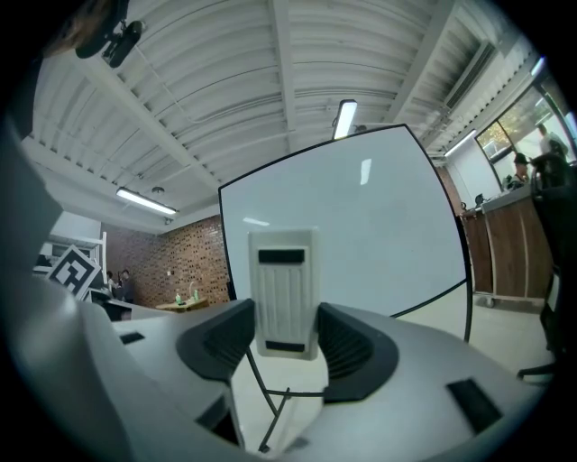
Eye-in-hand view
How far does the camera sit from the white ribbed eraser seen at [285, 290]?
Approx. 0.09 metres
What's the distance to point [268, 141] from the camera position?
Approx. 1.93 metres
How far does point [398, 287] lie from the point of view of this shot?
Approx. 0.47 metres
Say whether point [216, 218] is located less than 5 metres from the camera that shot this.
Yes
Depth of point [234, 147] from the viewer?
Approx. 1.60 metres
Point [198, 272] further away than point [246, 312]?
Yes
How far from the camera would you say point [167, 165] is?
Approx. 1.65 metres
